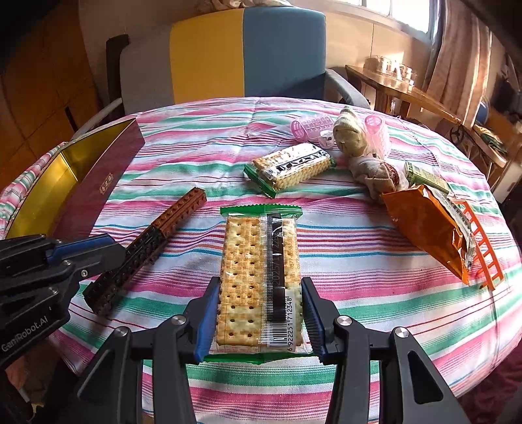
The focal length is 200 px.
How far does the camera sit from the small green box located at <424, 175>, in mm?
186 millimeters
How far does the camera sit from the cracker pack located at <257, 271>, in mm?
113 millimeters
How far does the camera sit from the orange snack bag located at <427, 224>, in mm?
133 millimeters
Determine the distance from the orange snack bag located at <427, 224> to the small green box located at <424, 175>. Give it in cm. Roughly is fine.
10 centimeters
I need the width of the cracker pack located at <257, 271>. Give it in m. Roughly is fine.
0.05 meters
